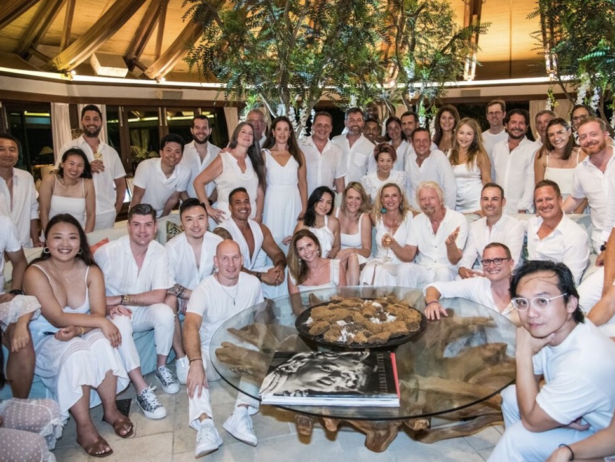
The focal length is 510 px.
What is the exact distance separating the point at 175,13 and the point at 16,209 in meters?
8.84

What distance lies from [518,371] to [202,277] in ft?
8.52

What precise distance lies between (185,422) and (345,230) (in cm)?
209

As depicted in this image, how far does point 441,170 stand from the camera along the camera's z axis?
4889mm

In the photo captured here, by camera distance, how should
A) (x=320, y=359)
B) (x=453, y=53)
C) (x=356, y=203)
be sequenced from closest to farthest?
(x=320, y=359) < (x=356, y=203) < (x=453, y=53)

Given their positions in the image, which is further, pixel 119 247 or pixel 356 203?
pixel 356 203

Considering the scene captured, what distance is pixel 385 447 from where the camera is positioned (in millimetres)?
2641

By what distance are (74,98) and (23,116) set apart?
40.2 inches

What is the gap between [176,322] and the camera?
3.74 m

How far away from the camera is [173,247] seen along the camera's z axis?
3.89 meters

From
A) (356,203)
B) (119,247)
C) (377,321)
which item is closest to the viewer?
(377,321)

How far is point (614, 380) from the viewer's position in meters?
1.76

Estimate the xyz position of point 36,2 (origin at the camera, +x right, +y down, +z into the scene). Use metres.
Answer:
(-4.42, -3.73, 8.46)

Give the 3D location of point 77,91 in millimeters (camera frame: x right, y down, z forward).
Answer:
(-4756, -2876, 10715)

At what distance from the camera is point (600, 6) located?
15.0 ft

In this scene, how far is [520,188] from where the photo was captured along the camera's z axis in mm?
5184

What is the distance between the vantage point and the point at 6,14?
26.2 feet

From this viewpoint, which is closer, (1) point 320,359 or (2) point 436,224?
(1) point 320,359

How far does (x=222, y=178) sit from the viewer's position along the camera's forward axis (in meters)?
4.65

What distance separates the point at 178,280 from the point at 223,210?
0.87m

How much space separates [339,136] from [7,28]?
7622 mm

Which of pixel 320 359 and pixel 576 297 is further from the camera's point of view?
pixel 320 359

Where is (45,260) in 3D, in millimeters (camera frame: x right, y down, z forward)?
(-1588, 179, 3140)
